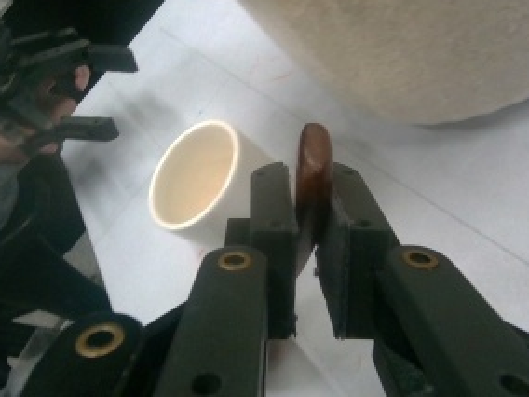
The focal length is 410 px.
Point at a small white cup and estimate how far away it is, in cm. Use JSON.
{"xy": [198, 191], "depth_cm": 23.4}
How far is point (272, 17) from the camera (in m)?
0.158
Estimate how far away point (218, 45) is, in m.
0.395
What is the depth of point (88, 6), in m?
1.065
